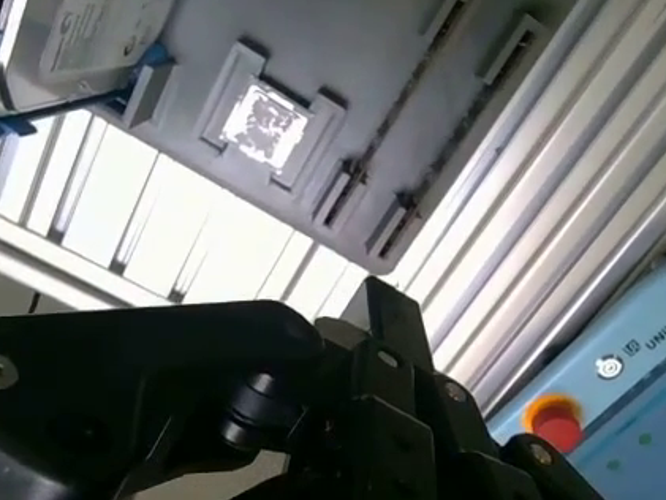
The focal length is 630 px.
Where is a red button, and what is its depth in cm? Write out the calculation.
Pixel: (556, 424)
Edge pixels: (540, 410), (581, 439)
Size in the image = sqrt((581 - 540)**2 + (439 - 410)**2) = 50 px
Actual size ~ 3.0 cm
Distance = focal length * actual size / size in the image = 630 * 3.0 / 50 = 37.8 cm
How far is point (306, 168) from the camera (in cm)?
34.0
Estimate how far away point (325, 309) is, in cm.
39.9
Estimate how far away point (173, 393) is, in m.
0.09
